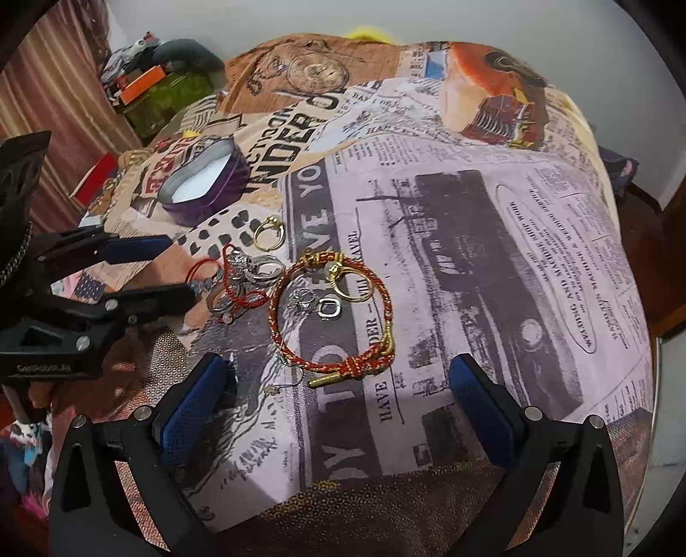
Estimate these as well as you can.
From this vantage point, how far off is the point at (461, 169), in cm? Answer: 16.6 cm
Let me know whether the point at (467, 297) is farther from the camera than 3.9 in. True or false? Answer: true
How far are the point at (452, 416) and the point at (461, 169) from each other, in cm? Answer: 16.4 cm
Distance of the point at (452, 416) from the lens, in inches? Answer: 3.5 in
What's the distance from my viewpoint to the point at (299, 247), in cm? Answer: 14.4 cm
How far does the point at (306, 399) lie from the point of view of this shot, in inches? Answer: 3.8 in
